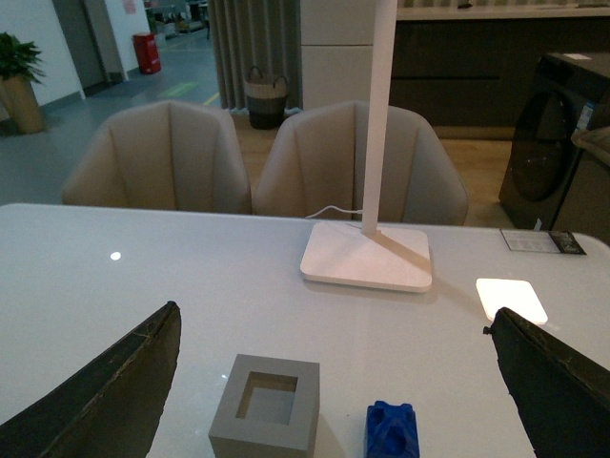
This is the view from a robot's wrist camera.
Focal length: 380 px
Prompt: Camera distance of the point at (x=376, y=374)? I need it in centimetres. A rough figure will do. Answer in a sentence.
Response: Its depth is about 47 cm.

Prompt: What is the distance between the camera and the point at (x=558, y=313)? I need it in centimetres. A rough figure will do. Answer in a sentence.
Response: The camera is 56 cm from the point at (x=558, y=313).

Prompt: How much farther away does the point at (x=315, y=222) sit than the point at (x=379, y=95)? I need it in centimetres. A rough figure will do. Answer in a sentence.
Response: The gap is 25 cm.

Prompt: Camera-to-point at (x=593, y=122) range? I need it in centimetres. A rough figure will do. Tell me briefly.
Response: Estimated at 141 cm.

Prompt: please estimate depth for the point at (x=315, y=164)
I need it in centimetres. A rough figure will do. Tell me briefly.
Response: Estimated at 88 cm.

